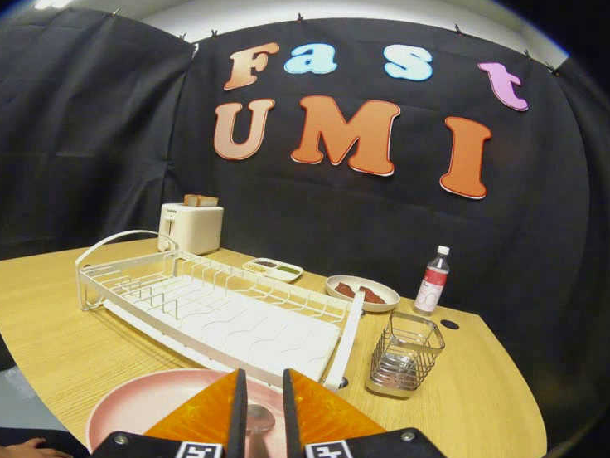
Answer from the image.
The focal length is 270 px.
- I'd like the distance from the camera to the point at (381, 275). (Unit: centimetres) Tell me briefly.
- Roughly 80.7 cm.
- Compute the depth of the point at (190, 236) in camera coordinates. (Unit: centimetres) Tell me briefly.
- 65.7 cm, roughly.
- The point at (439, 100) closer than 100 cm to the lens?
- Yes.
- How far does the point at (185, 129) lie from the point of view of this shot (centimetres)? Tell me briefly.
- It's roughly 104.6 cm from the lens.
